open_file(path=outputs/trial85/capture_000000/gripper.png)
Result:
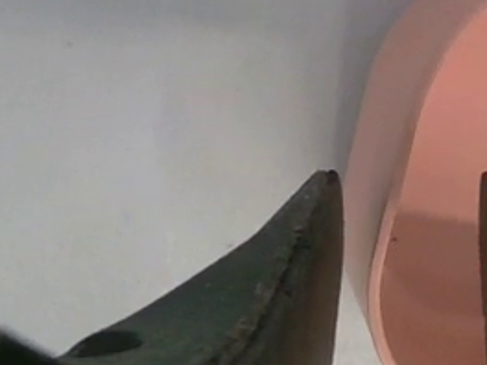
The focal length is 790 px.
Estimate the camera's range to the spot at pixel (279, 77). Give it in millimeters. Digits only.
178
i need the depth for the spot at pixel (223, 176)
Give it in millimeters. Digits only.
185
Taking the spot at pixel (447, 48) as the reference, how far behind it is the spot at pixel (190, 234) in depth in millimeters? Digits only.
50
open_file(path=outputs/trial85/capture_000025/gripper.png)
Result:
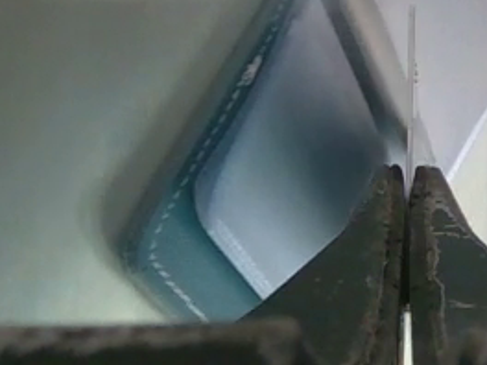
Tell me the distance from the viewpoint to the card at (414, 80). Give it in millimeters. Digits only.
208
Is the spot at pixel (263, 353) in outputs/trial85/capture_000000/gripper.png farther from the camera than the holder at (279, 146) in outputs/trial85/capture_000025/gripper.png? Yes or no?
No
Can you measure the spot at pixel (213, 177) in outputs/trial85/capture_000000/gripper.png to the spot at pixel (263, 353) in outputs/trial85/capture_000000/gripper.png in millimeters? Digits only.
114
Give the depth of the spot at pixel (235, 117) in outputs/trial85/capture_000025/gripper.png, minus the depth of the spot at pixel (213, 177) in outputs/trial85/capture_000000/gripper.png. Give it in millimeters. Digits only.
-25
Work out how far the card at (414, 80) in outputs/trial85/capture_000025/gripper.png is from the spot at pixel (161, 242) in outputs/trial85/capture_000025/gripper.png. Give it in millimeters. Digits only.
92
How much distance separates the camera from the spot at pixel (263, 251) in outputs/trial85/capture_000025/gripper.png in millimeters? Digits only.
170
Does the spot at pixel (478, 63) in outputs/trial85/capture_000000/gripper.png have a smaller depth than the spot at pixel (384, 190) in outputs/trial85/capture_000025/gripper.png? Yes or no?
No
